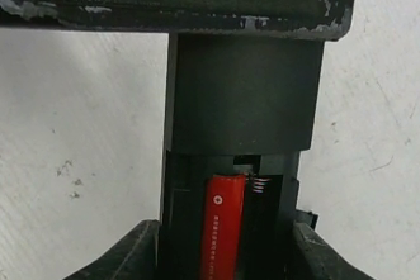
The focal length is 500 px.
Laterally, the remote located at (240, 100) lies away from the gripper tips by 5 millimetres to the right.
